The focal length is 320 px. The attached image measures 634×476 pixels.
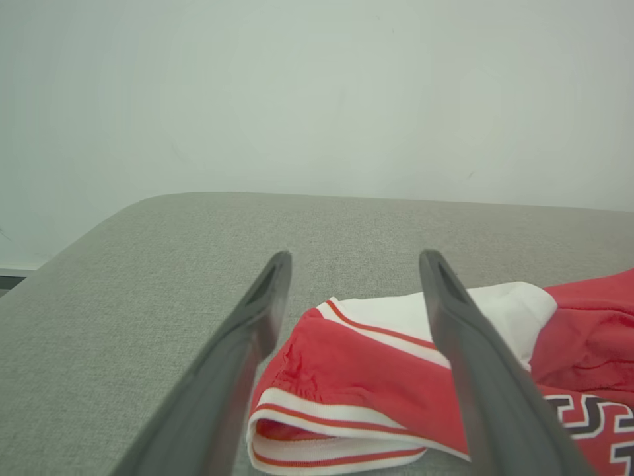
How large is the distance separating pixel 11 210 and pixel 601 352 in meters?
1.05

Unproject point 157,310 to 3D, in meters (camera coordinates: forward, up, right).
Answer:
(0.278, -0.061, -0.133)

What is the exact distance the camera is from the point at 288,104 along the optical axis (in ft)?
2.02

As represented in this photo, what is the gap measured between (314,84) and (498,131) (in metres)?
0.37

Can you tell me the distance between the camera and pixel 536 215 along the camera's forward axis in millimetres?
432

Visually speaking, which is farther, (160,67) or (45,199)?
(45,199)

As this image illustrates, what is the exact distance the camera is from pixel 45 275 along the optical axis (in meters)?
0.34

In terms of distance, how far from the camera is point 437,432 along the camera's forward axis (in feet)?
0.47

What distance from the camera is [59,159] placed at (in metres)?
0.70

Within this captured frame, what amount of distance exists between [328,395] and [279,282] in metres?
0.12

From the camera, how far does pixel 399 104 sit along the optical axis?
59.5cm

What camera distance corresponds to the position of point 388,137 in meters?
0.62

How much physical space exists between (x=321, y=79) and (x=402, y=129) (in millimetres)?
177

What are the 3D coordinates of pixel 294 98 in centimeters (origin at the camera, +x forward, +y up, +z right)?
(61.0, 26.0, -3.9)

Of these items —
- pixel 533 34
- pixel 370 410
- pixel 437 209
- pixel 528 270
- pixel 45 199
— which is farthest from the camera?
pixel 45 199

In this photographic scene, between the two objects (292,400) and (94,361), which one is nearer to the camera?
(292,400)

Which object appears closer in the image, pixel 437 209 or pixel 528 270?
pixel 528 270

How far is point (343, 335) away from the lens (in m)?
0.19

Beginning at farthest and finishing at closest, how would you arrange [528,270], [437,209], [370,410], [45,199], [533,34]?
1. [45,199]
2. [533,34]
3. [437,209]
4. [528,270]
5. [370,410]

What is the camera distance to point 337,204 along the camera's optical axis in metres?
0.46

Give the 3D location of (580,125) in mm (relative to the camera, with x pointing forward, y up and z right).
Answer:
(573, 226, 520)

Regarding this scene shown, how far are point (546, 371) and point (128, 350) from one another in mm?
287

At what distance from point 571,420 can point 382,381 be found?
10.1 cm
